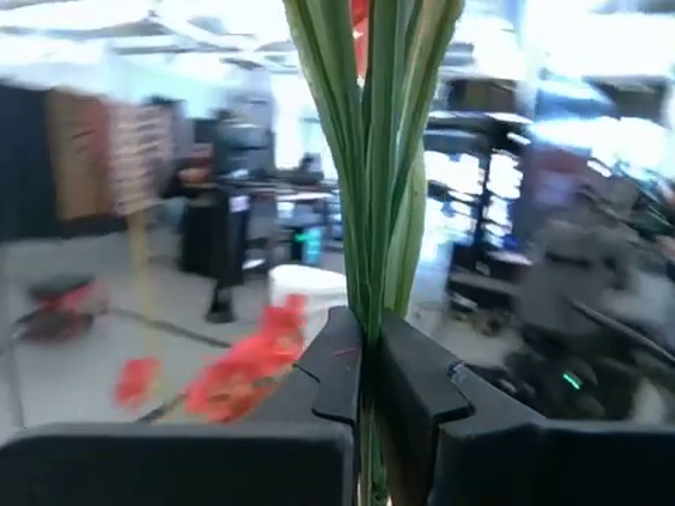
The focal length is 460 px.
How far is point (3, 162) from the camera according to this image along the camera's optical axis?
130.42 inches

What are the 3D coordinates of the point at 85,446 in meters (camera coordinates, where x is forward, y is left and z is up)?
(0.034, 0.019, -0.015)

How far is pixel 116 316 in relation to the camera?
3352 millimetres

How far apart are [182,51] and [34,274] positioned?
2387mm

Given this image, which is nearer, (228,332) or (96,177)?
(228,332)

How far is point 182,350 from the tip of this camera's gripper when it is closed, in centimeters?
301.5

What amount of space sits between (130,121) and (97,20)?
0.878 meters

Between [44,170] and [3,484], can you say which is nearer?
[3,484]

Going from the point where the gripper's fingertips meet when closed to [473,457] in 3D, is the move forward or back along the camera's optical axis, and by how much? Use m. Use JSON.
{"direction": "back", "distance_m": 0.059}

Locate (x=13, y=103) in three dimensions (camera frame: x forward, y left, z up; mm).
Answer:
(3384, 2478, 1145)

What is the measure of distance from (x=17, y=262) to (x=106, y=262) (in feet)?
2.914

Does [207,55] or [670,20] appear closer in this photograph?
[670,20]

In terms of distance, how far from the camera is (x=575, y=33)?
3.551 m

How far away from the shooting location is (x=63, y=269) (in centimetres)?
373.2

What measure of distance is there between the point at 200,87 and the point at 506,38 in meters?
2.732

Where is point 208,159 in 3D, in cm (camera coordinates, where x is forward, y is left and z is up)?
(440.0, 125.3, 90.9)

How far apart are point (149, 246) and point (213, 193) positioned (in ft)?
2.916

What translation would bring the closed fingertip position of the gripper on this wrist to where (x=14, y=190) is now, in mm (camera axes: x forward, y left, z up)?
(3294, 2489, 502)

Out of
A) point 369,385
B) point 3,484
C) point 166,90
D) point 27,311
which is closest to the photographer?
point 3,484

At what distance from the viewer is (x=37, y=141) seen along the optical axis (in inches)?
141.10

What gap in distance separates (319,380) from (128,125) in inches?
185.02

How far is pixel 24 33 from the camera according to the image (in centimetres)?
372.7

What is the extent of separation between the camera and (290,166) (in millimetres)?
4650

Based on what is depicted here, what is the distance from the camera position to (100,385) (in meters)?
2.372

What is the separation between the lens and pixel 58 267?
3690 millimetres

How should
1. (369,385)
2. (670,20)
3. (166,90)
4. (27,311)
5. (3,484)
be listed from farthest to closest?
1. (166,90)
2. (670,20)
3. (27,311)
4. (369,385)
5. (3,484)

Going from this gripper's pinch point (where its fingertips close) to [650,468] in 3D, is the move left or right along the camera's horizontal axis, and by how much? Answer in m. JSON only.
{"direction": "right", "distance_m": 0.017}
